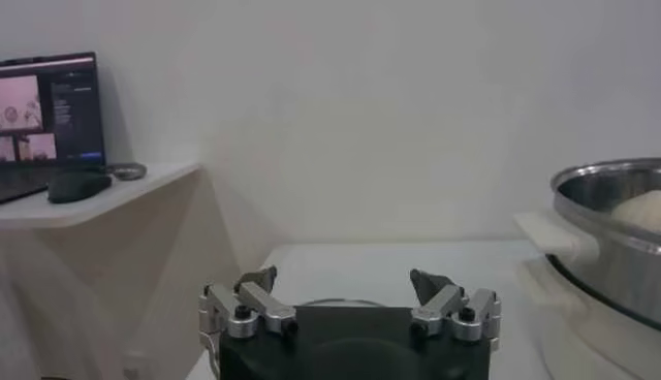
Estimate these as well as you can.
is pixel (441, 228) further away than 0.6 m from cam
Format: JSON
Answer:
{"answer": true}
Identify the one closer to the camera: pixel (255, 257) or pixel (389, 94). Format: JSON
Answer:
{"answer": "pixel (389, 94)"}
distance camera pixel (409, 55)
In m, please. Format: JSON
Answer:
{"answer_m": 0.660}
